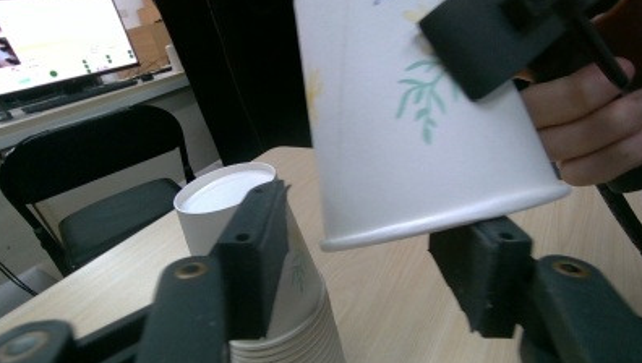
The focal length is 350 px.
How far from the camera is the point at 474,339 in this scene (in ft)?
0.88

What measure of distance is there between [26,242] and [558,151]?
5.776ft

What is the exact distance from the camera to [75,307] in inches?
16.05

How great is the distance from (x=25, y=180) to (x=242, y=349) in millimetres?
952

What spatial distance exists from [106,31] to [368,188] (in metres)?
2.07

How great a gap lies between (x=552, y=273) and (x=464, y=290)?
0.02 metres

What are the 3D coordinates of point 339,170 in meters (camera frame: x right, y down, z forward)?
(0.006, -0.003, 0.112)

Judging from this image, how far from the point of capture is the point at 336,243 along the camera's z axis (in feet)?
0.36

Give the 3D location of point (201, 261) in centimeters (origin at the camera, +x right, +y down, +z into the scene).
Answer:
(-2.5, 1.7, 7.4)

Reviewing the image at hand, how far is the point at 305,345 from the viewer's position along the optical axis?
7.72 inches

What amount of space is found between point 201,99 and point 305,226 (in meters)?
1.22

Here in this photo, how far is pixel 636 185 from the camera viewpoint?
0.514 ft

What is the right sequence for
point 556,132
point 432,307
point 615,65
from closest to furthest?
point 615,65
point 556,132
point 432,307

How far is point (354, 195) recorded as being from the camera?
109 millimetres

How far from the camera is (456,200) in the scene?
0.09 metres

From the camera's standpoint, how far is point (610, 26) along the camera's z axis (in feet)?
0.51

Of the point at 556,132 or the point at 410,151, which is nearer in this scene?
the point at 410,151

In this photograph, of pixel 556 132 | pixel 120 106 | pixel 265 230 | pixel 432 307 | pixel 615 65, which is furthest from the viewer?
pixel 120 106

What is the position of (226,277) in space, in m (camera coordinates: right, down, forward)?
(-0.021, 0.022, 0.079)

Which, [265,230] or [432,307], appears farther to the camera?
[432,307]

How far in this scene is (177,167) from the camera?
1699mm

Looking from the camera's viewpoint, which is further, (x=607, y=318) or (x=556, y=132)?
(x=556, y=132)

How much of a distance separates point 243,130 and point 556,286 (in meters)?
1.52
